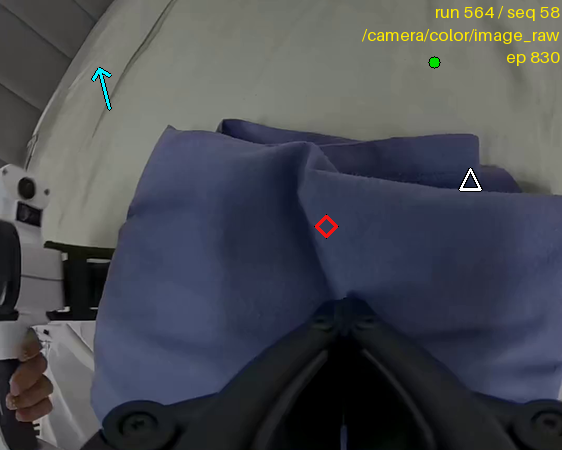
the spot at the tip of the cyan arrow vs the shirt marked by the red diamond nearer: The shirt marked by the red diamond
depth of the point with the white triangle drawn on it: 107 mm
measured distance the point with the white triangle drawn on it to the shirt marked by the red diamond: 65 mm
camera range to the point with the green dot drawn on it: 133 mm
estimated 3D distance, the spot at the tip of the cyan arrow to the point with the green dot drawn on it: 527 mm
